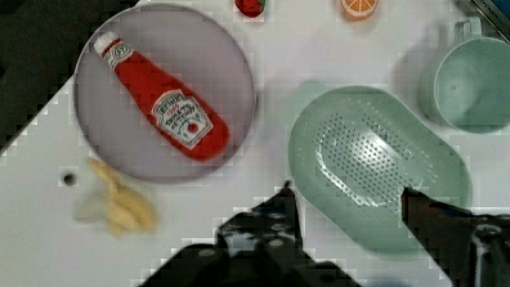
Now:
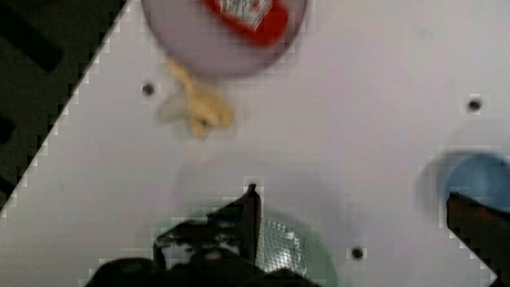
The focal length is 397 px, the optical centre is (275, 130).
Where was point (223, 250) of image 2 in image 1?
on the gripper
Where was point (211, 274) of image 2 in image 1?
on the gripper
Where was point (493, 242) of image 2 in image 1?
on the gripper
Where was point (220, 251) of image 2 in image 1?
on the gripper
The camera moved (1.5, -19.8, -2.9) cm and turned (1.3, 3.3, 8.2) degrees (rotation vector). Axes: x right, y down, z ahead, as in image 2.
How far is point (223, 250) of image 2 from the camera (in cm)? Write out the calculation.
Match in image 1: it moves with the camera, so can't triangulate
Depth ≈ 10.4 cm
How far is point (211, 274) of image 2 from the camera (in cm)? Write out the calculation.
Match in image 1: it moves with the camera, so can't triangulate
Depth ≈ 9.6 cm
